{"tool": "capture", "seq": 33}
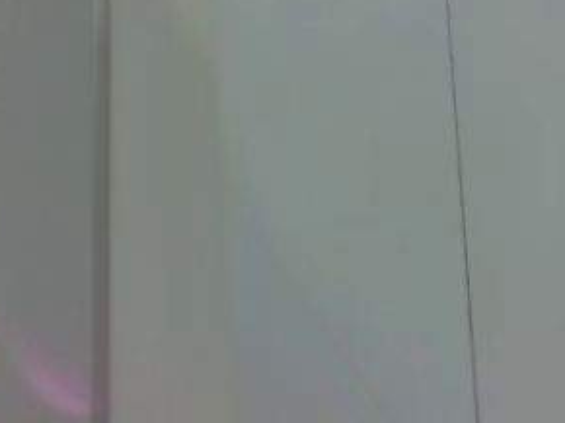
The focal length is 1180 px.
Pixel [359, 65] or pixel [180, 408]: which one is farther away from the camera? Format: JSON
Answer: {"answer": "pixel [180, 408]"}
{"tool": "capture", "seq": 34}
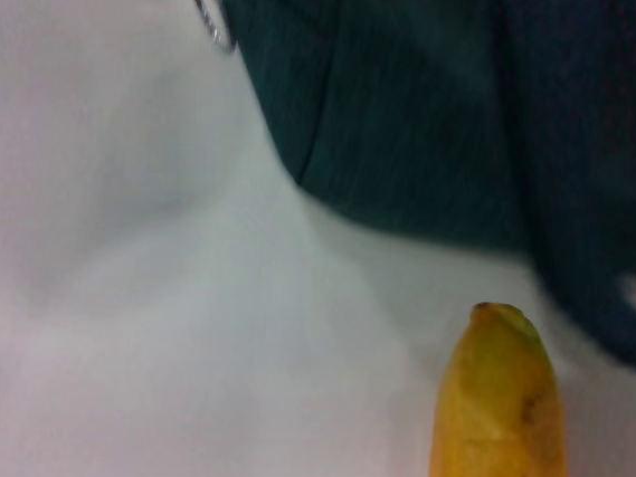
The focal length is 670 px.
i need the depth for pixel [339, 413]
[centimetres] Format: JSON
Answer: {"answer_cm": 23.6}
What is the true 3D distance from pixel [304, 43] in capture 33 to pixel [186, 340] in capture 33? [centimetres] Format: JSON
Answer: {"answer_cm": 33.7}
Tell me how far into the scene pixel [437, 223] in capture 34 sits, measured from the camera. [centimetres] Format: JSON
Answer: {"answer_cm": 22.9}
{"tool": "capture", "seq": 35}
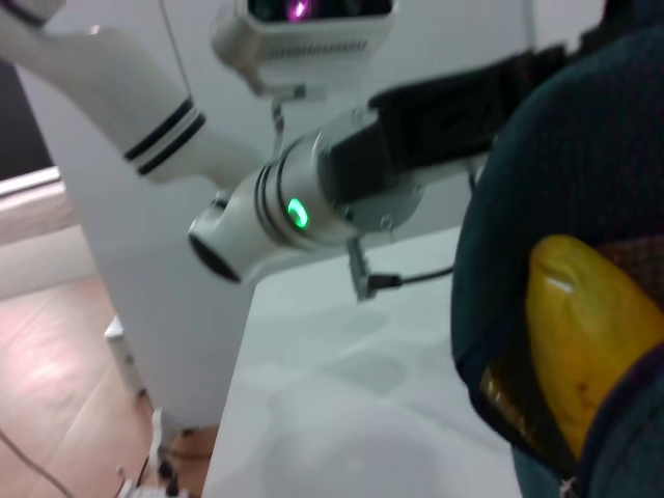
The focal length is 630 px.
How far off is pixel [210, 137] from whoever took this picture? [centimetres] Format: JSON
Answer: {"answer_cm": 40.4}
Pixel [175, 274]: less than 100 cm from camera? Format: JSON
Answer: {"answer": false}
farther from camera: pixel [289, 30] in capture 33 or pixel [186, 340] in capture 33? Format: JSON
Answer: {"answer": "pixel [186, 340] in capture 33"}
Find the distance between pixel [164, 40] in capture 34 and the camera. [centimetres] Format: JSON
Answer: {"answer_cm": 29.6}
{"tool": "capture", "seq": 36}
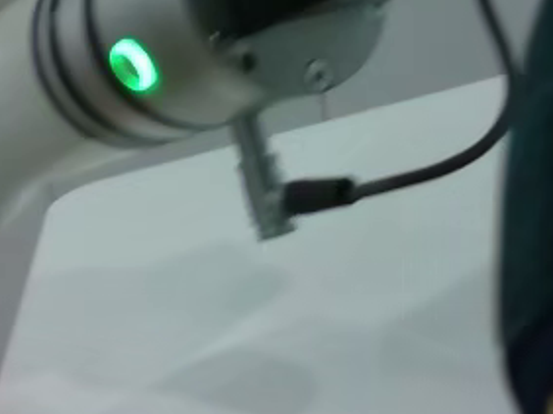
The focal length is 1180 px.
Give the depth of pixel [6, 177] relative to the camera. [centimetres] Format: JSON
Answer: {"answer_cm": 36.3}
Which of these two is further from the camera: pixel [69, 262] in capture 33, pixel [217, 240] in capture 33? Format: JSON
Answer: {"answer": "pixel [69, 262] in capture 33"}
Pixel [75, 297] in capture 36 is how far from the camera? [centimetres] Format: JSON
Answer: {"answer_cm": 52.9}
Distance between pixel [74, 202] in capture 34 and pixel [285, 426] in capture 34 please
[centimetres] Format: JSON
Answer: {"answer_cm": 12.0}
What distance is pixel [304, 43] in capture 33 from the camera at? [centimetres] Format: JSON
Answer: {"answer_cm": 89.7}
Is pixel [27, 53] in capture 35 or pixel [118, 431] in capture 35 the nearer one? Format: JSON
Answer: {"answer": "pixel [27, 53] in capture 35"}
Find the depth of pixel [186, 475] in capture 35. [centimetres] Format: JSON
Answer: {"answer_cm": 152.0}
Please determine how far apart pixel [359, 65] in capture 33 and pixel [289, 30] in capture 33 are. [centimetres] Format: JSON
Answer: {"answer_cm": 11.2}
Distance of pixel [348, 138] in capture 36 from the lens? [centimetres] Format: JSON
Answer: {"answer_cm": 63.9}
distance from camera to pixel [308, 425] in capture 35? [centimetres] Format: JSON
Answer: {"answer_cm": 40.7}
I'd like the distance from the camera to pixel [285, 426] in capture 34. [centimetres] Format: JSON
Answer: {"answer_cm": 23.4}
